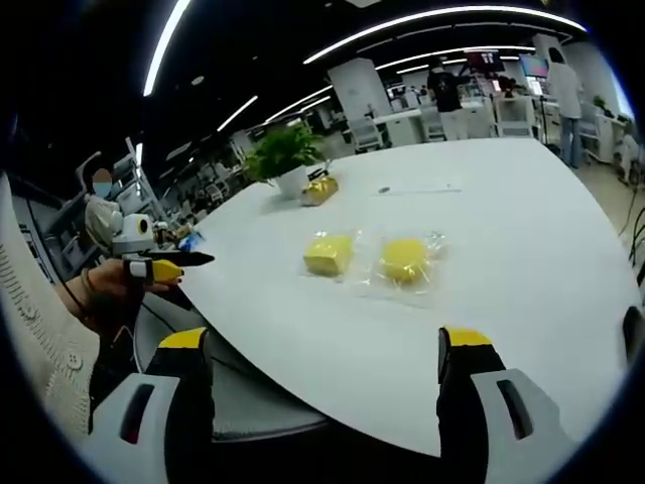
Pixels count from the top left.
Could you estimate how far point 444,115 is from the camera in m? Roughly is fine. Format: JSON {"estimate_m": 2.1}
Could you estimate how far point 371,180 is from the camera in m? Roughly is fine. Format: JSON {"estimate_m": 0.8}
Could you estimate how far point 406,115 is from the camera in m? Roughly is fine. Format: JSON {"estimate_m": 2.7}
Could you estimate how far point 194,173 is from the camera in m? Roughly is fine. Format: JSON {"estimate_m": 5.0}
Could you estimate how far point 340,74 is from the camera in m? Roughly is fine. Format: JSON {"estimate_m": 4.4}
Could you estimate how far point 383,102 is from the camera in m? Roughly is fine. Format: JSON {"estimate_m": 4.6}
